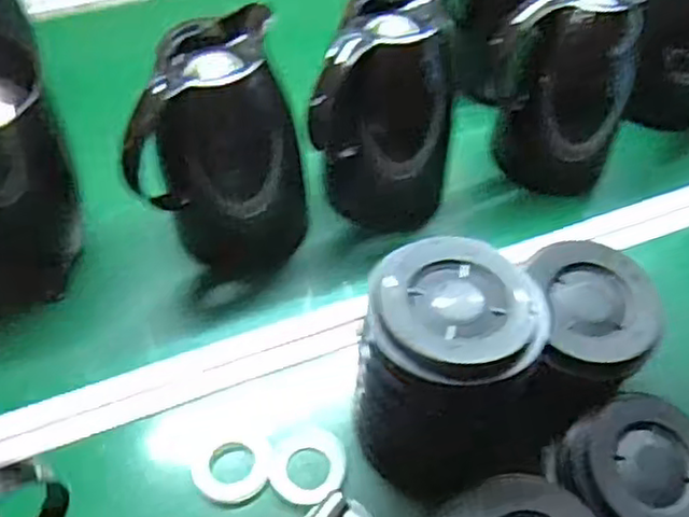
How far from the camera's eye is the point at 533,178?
0.76 meters

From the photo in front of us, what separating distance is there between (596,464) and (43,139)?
1.691ft

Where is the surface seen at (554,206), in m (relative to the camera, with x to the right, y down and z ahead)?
(0.227, -0.054, 0.771)

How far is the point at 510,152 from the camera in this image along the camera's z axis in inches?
30.20

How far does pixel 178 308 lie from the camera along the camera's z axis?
731 millimetres

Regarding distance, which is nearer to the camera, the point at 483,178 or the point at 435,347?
the point at 435,347

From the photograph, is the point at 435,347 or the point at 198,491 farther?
the point at 198,491

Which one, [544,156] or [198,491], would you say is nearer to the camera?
[198,491]

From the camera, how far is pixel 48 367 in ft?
2.32

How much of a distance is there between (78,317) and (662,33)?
0.65 metres

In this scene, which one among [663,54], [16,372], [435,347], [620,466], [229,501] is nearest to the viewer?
[435,347]

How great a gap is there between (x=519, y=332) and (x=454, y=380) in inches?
2.09

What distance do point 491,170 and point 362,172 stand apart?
167 millimetres

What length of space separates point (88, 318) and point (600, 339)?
465 mm

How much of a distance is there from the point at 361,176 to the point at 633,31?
277 millimetres

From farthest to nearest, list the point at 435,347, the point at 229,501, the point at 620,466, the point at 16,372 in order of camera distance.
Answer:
1. the point at 16,372
2. the point at 229,501
3. the point at 620,466
4. the point at 435,347

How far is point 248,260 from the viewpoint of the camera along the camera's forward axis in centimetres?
69.9

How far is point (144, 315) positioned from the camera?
727mm

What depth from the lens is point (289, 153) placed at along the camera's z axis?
65.6 cm

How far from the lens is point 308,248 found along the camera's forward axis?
741 mm

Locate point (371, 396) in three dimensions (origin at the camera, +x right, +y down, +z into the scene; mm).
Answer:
(23, 103, 539)

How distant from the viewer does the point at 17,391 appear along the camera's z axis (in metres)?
0.70

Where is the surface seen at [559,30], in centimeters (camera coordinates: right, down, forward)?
(19.7, -20.3, 66.7)
